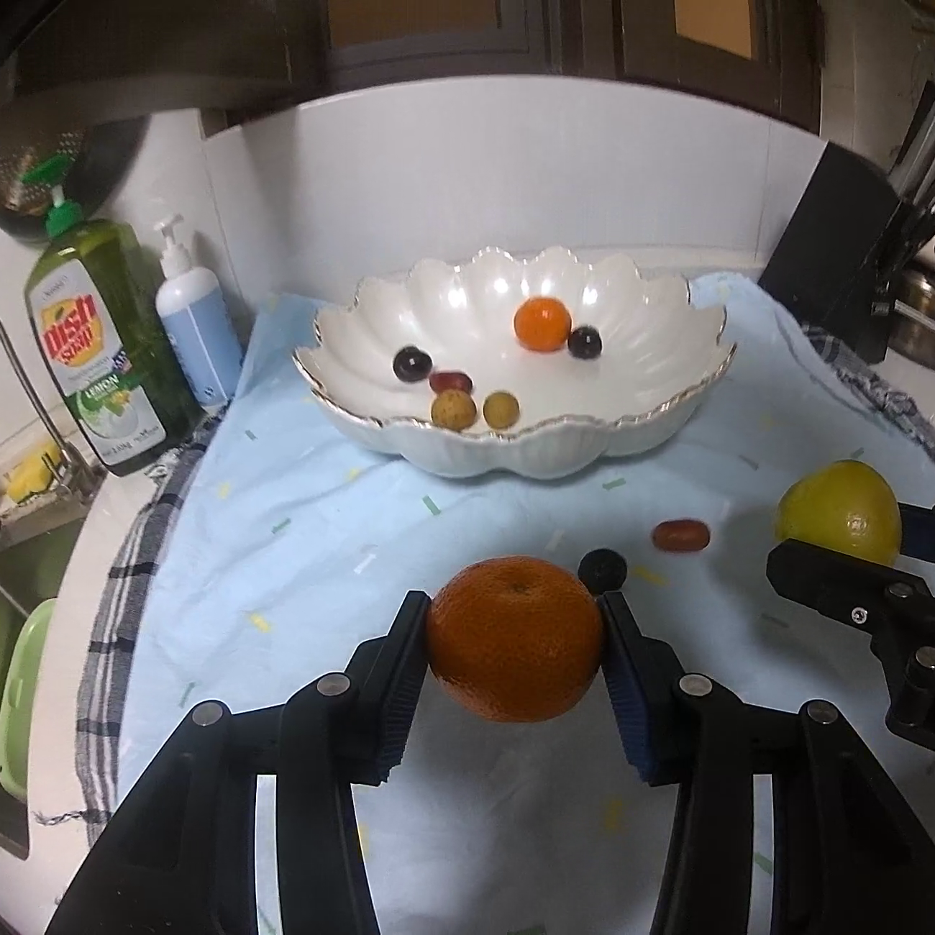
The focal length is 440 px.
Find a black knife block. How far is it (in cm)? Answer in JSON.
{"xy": [850, 260], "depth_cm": 29.9}
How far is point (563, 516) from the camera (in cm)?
23.2
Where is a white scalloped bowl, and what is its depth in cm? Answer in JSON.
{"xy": [418, 288], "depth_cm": 35.6}
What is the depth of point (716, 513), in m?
0.226
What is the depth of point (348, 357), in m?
0.297
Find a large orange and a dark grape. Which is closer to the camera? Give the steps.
Large orange: pixel (516, 637), depth ≈ 9.5 cm
Dark grape: pixel (602, 569), depth ≈ 19.6 cm
Depths: 9.5 < 19.6
Closer to the camera: large orange
